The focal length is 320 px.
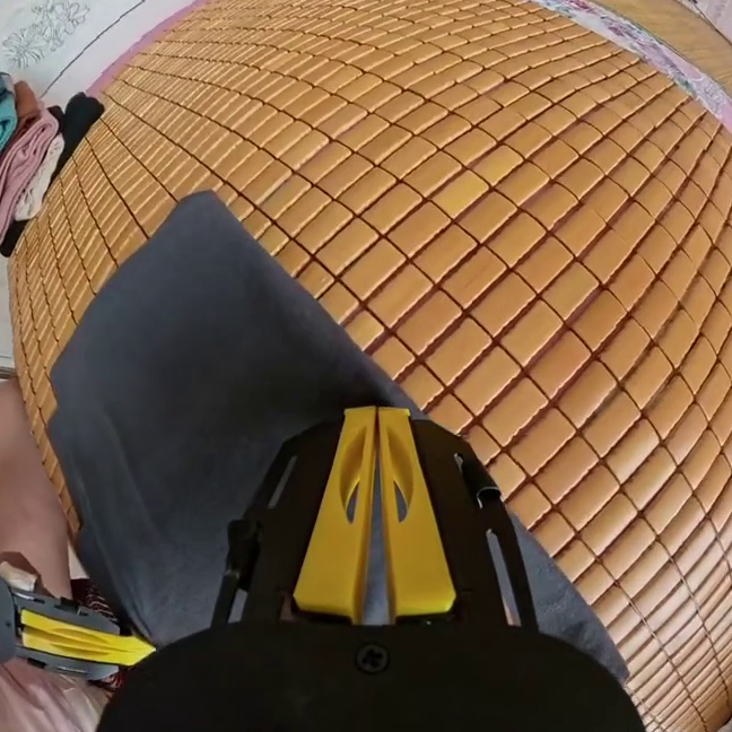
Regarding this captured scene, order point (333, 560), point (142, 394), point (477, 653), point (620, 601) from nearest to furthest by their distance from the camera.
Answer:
point (477, 653) < point (333, 560) < point (620, 601) < point (142, 394)

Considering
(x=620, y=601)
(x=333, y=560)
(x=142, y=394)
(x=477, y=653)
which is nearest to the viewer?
(x=477, y=653)

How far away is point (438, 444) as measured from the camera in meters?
0.094

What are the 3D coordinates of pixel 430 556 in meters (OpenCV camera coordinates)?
(0.015, 0.042, 0.061)

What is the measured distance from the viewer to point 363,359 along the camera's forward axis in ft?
0.513

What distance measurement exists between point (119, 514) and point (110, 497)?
0.016 metres

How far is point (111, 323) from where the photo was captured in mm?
198

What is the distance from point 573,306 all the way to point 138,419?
0.277 m

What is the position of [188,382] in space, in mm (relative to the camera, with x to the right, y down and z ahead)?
(-108, 7, 175)

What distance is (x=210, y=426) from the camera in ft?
0.552

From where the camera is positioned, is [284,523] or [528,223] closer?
[284,523]

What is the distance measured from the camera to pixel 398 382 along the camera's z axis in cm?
16.1

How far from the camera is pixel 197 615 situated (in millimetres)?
157

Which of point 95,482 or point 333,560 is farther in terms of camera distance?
point 95,482

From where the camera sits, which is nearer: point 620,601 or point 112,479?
point 620,601

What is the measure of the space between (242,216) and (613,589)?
0.330 m

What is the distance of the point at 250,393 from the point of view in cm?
16.5

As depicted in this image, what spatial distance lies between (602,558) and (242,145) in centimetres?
37.0

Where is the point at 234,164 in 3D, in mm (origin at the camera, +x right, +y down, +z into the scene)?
(-100, -157, 208)

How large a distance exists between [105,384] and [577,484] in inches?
12.51

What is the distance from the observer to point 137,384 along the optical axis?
0.606 ft

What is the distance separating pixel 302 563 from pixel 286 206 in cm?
20.1

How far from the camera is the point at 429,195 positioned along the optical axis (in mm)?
174
